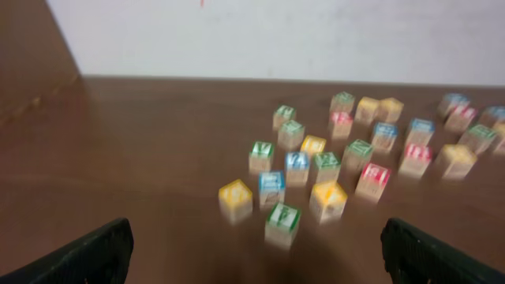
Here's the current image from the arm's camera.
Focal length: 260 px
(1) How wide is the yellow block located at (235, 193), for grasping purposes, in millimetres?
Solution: About 34 mm across.
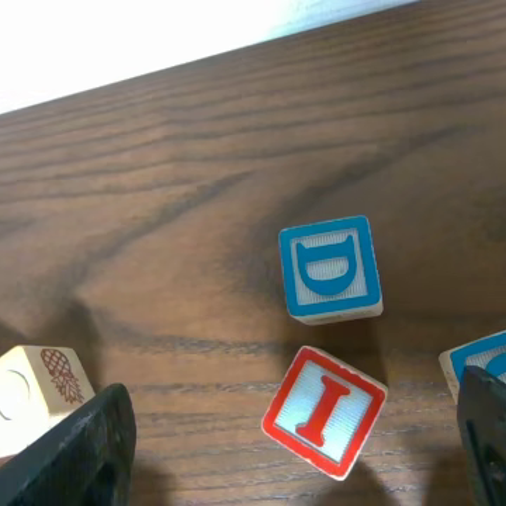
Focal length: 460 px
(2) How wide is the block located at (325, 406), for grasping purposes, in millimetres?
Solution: About 30 mm across.
